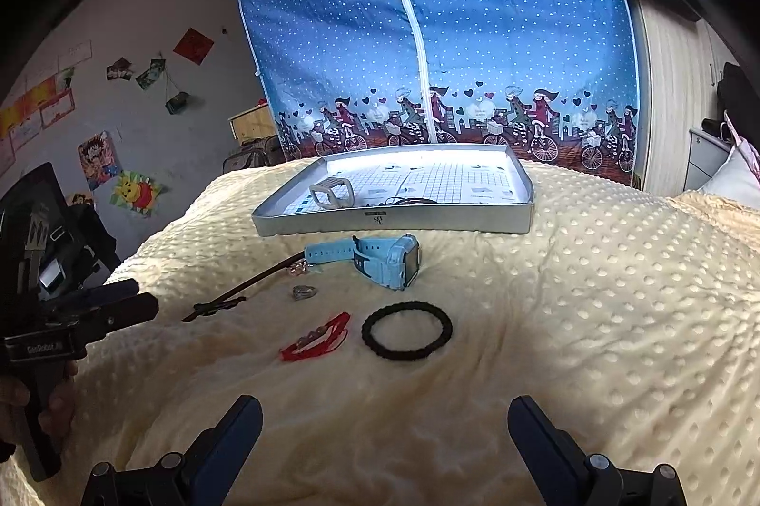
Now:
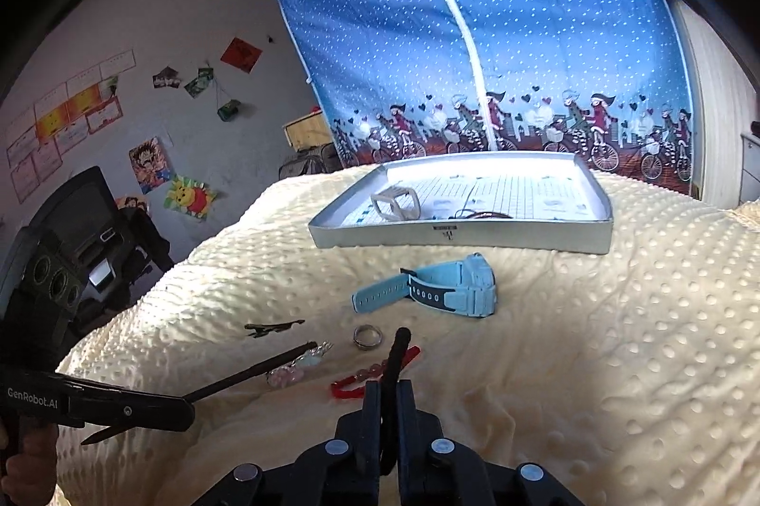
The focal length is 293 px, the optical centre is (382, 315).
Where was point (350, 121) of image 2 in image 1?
[295, 113]
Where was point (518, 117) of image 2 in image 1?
[460, 110]
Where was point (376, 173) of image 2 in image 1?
[316, 165]
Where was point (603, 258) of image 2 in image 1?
[524, 237]
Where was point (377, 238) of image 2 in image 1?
[314, 225]
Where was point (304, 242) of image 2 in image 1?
[248, 231]
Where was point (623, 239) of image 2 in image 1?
[544, 220]
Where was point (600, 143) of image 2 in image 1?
[540, 135]
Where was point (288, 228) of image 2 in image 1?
[232, 219]
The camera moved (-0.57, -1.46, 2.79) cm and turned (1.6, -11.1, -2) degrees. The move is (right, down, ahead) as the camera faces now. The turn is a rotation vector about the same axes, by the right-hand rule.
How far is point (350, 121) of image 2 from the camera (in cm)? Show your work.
Same point in image 1: (295, 113)
Lens distortion: too large to triangulate
Depth ≈ 108.4 cm
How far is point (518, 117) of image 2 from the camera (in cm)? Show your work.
Same point in image 1: (460, 110)
Lens distortion: too large to triangulate
Depth ≈ 70.7 cm
